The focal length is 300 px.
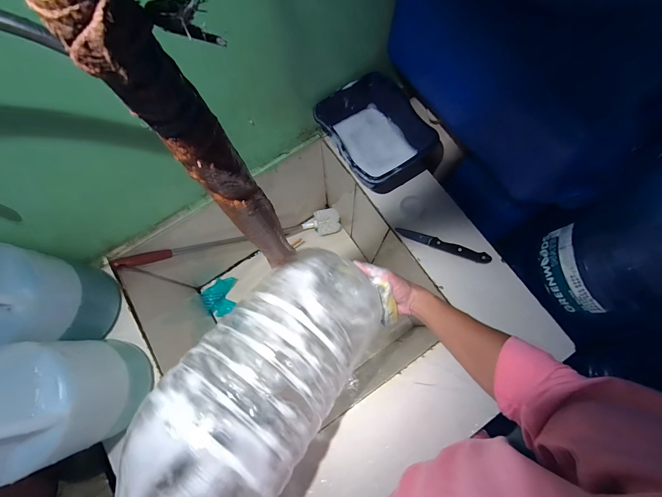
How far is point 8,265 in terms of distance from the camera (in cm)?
37.9

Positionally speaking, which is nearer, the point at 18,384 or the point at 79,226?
the point at 18,384

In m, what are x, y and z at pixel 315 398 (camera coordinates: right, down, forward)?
(-0.018, 0.179, 0.350)

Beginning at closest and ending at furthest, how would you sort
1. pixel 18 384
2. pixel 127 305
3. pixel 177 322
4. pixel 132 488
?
pixel 132 488 < pixel 18 384 < pixel 127 305 < pixel 177 322

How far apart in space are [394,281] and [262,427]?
0.903 ft

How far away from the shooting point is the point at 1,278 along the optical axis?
14.52 inches

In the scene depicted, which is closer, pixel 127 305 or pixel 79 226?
pixel 79 226

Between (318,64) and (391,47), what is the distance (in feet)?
0.443

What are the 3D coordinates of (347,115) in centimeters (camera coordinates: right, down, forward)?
(3.5, -27.5, 61.6)

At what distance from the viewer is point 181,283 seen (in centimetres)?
83.7

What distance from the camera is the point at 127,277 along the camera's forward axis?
60.4 cm

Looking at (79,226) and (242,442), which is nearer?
(242,442)

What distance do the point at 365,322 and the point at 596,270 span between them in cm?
35.7

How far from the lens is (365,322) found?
538mm

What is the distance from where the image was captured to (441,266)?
573mm

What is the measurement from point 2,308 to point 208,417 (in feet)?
0.994

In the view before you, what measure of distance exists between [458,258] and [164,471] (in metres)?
0.524

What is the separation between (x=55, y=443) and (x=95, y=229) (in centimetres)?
33.2

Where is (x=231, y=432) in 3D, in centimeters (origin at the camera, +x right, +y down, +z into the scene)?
(-9.7, 18.1, 29.0)

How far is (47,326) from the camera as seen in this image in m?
0.408

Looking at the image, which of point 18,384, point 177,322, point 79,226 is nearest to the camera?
point 18,384

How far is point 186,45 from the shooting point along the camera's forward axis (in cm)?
33.1

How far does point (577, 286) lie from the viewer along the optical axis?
1.528ft
